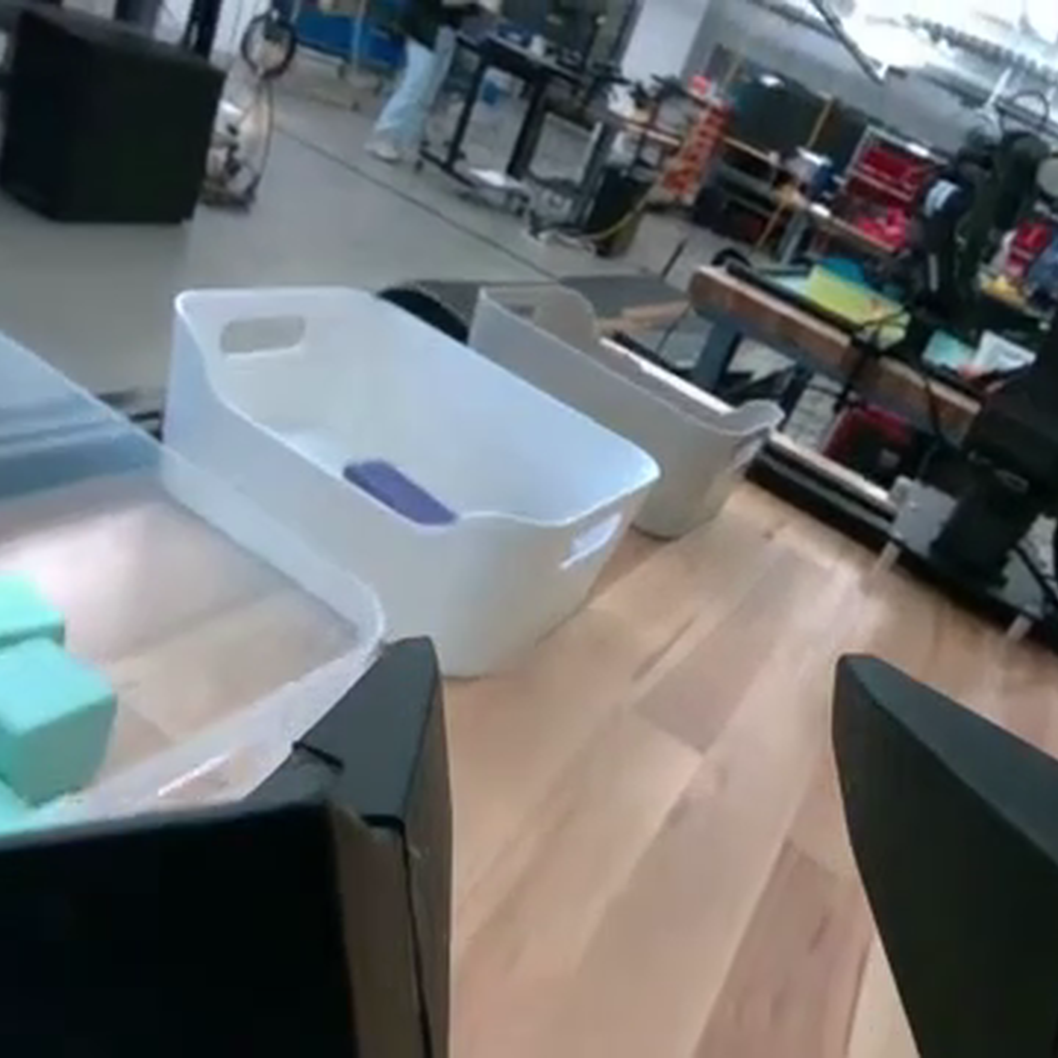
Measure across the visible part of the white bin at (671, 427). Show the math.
Actual span ≈ 19.0 cm
Edges: (470, 333), (734, 481)
Span in pixels = √((734 − 470)² + (481 − 333)²) = 303 px
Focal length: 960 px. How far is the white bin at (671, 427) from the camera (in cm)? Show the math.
Depth = focal length × actual span / span in pixels = 960 × 19.0 / 303 = 60.2 cm
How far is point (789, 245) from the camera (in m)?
3.87
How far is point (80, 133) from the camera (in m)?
2.89
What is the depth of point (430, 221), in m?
4.76
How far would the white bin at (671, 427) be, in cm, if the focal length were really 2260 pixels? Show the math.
Depth = focal length × actual span / span in pixels = 2260 × 19.0 / 303 = 141.7 cm
